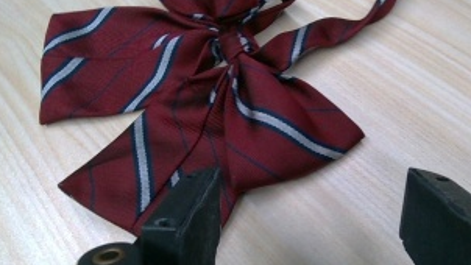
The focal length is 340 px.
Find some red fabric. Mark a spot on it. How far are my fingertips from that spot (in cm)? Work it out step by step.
Where the fingertips would meet: at (305, 184), depth ~ 11.2 cm
Red fabric: at (240, 119), depth ~ 13.9 cm
Ahead = object depth - fingertip depth = 13.9 - 11.2 = 2.7 cm
Right of the fingertips ~ -2.4 cm
Down from the fingertips ~ -2.5 cm
Distance = sqrt(ahead**2 + right**2 + down**2) = sqrt(2.7**2 + (-2.4)**2 + (-2.5)**2) = 4.4 cm
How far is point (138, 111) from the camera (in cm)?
15.5
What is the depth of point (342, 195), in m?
0.135
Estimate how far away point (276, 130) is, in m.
0.133
